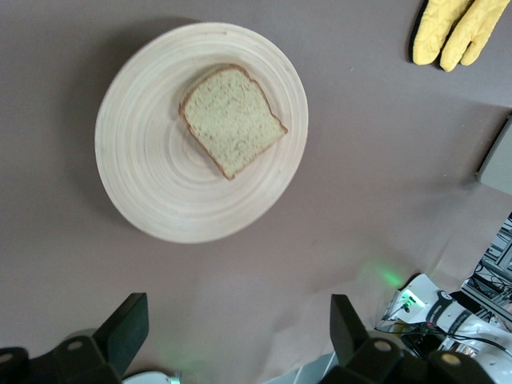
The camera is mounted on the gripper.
Prompt: Gust hitting the plate at (x=164, y=184) on its outward-facing side: would it move left or right in the photo?
Response: right

Prompt: Does the left side of the frame lie nearer to the plate at (x=164, y=184) than the right side does?
Response: yes

